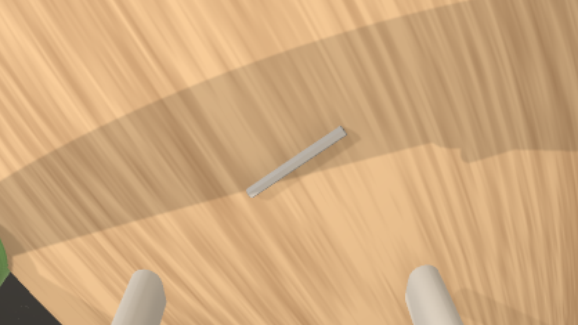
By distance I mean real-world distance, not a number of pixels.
Question: dist the point at <20, 144> to the point at <552, 57>? No need to be exact.
Answer: ~31cm

Question: how far away is the point at <104, 217> from the camera in this shot
No need to be exact.
Answer: ~24cm

Question: quick check: the point at <3, 8> or the point at <20, 144> closer to cam?
Answer: the point at <3, 8>

Question: What's the as-the-crow-flies distance from the point at <3, 8> to the point at <259, 156>? No need to be exact.
Answer: ~17cm

Question: What's the camera's distance to the point at <259, 156>? No need to be exact.
Answer: ~23cm

Question: What's the range from the camera to the point at <454, 98>? No need to be exact.
Answer: ~22cm

Question: So how far away from us is the point at <552, 57> in this picture? No need to be exact.
Answer: ~21cm

